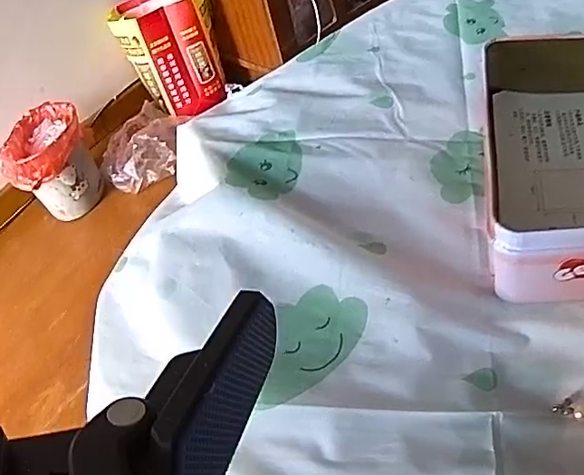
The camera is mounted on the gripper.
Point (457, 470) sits 177 mm from the camera.
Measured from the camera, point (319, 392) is 211 mm away.
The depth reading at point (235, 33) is 1330 mm.
